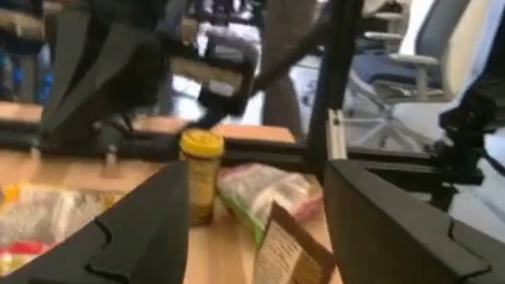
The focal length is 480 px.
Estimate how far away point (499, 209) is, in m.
2.600
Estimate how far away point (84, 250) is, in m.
0.064
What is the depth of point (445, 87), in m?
2.703
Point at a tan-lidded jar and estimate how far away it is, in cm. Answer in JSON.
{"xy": [199, 144], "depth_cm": 53.8}
